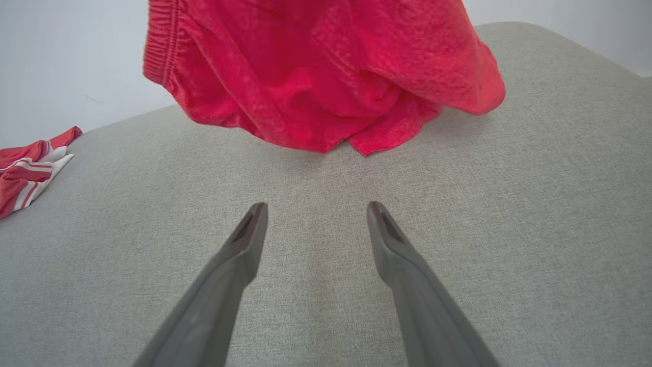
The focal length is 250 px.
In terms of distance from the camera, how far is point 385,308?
17.4 cm

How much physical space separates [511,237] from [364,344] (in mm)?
130

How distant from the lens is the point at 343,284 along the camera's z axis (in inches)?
7.38

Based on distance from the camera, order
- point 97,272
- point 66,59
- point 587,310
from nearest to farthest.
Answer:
1. point 587,310
2. point 97,272
3. point 66,59

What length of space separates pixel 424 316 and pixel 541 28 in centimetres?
54.3

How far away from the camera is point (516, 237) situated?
179 millimetres

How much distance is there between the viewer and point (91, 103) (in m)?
0.66

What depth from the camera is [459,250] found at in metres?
0.18

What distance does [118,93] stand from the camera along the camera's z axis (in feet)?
2.08

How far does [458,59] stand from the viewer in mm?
183

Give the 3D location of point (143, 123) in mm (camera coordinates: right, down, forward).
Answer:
(-319, -104, 437)

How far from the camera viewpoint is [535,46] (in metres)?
0.33

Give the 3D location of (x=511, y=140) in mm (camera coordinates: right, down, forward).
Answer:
(170, -38, 224)

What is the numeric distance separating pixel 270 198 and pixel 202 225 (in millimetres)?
71

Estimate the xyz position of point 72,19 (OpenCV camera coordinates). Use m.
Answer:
(-0.546, -0.353, 0.508)

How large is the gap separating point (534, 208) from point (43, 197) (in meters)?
0.60

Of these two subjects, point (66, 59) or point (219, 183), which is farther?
point (66, 59)

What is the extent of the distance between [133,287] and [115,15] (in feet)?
1.96

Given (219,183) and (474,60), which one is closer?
(474,60)

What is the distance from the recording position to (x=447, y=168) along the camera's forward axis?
22.0 centimetres

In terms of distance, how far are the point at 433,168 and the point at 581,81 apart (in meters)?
0.21

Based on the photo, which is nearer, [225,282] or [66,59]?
[225,282]

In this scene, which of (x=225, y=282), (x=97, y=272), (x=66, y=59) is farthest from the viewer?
(x=66, y=59)
